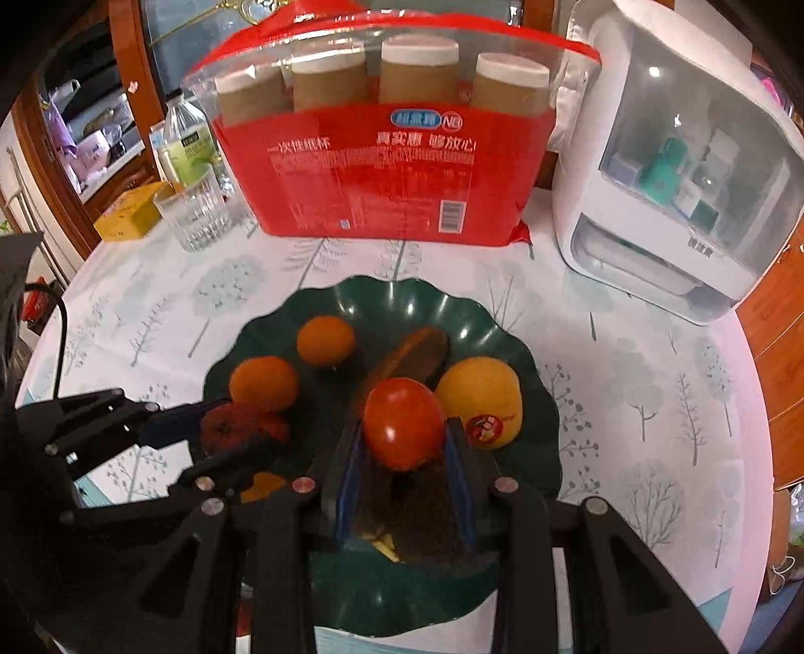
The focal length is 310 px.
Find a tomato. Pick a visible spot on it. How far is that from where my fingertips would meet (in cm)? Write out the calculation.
Where the fingertips would meet: at (405, 430), depth ≈ 12.9 cm
Tomato: at (405, 423), depth ≈ 10.7 cm
Forward = object depth - fingertip depth = 10.7 - 12.9 = -2.2 cm
Right of the fingertips ≈ 0.0 cm
Down from the fingertips ≈ -0.9 cm
Distance = √(forward² + right² + down²) = √((-2.2)² + 0.0² + (-0.9)²) = 2.4 cm
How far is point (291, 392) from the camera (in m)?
0.179
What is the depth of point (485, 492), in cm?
7.6
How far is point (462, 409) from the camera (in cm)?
15.9
